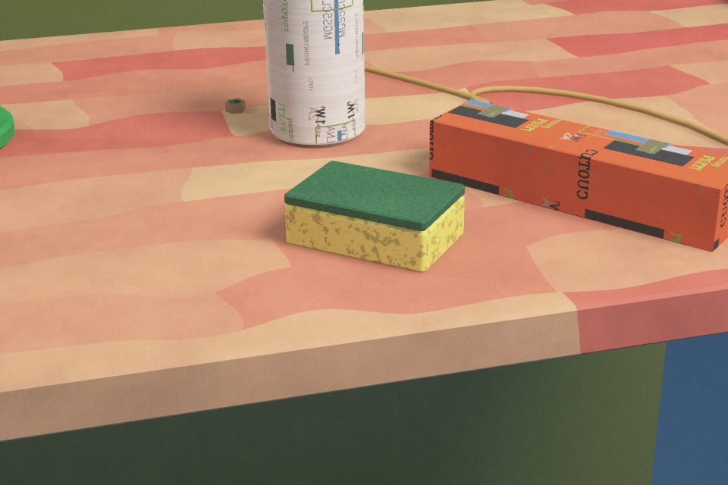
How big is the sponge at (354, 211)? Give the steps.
Physical size ≈ 10.2 cm
Edge pixels: (284, 199), (463, 232)
Apparent size = √((463 − 284)² + (232 − 199)²) = 182 px
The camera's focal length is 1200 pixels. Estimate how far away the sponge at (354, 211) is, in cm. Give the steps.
Distance = focal length × physical size / apparent size = 1200 × 10.2 / 182 = 67.3 cm
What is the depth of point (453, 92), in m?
0.898
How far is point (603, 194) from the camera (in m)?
0.688
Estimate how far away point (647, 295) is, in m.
0.617
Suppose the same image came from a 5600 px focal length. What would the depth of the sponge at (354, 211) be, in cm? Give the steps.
Distance = focal length × physical size / apparent size = 5600 × 10.2 / 182 = 313.8 cm
